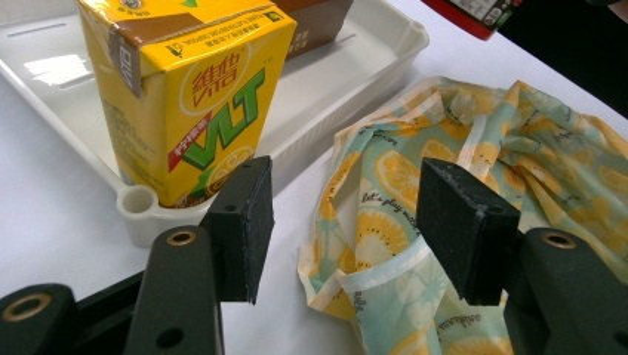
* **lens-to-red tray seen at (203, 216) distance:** Not found.
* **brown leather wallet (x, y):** Not found.
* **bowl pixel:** Not in this picture.
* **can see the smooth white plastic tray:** Y.
